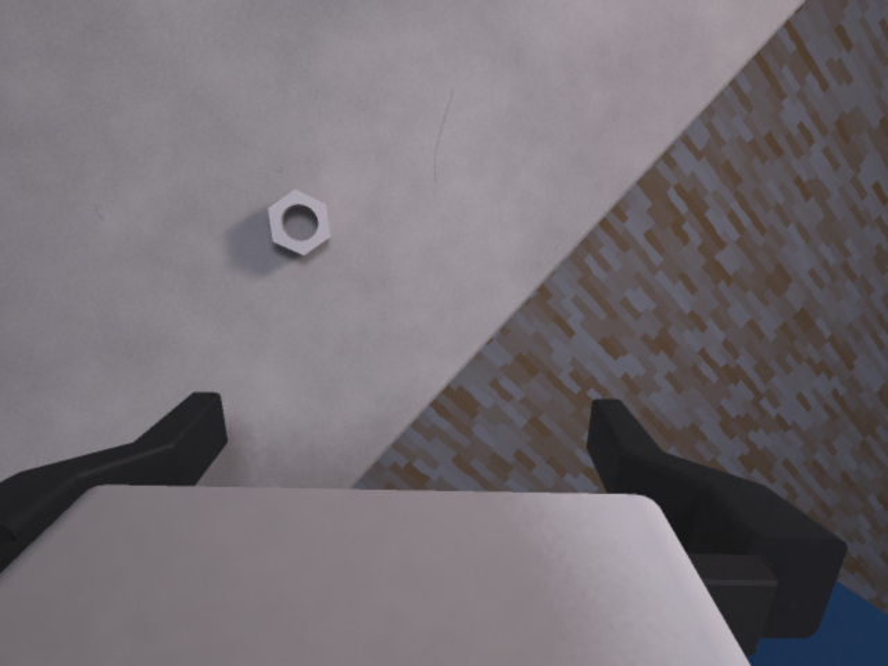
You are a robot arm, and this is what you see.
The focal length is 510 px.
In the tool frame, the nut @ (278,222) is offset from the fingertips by five centimetres to the left, four centimetres up and six centimetres forward.
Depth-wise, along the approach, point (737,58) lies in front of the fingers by twelve centimetres.
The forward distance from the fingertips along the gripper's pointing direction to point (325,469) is six centimetres.
